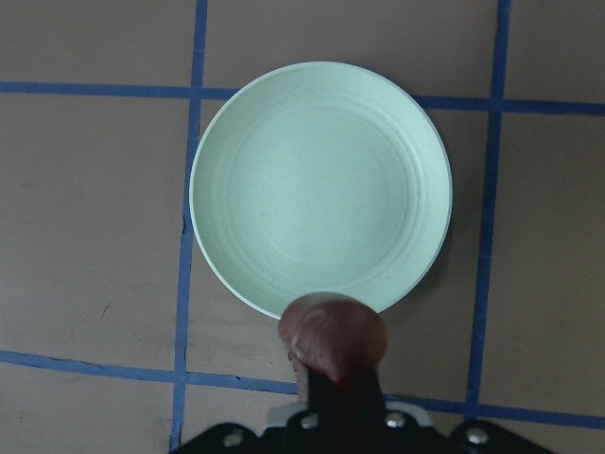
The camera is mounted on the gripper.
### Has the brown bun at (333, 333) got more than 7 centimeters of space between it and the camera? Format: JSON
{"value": true}

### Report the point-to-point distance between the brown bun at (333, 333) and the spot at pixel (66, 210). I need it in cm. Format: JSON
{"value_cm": 33.0}

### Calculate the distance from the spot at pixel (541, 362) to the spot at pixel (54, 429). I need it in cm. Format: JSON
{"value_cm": 42.1}

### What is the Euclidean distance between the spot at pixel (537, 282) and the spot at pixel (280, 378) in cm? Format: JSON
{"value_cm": 22.0}

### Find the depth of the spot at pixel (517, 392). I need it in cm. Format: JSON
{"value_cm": 34.5}

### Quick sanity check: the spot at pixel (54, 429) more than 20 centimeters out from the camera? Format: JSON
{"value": true}

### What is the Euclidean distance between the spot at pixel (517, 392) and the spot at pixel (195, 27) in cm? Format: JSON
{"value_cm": 39.5}

